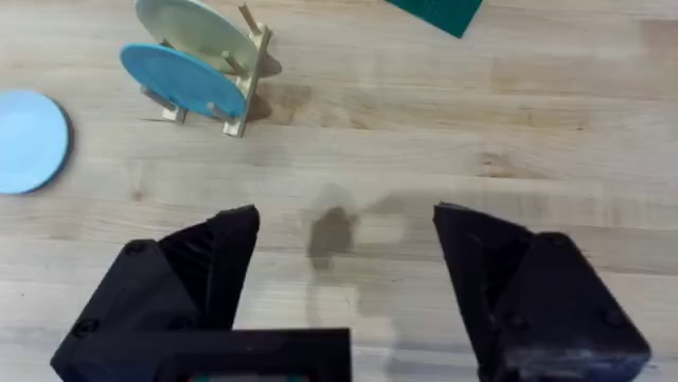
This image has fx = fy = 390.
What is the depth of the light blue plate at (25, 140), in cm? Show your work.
True size ≈ 10.9 cm
Edge pixels: (36, 92), (36, 190)
Size in the image = 190 - 92 = 98 px
Depth = focal length × true size / size in the image = 390 × 10.9 / 98 = 43.4 cm
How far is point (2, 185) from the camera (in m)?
0.419
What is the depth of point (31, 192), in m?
0.423
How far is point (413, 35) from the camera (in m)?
0.429
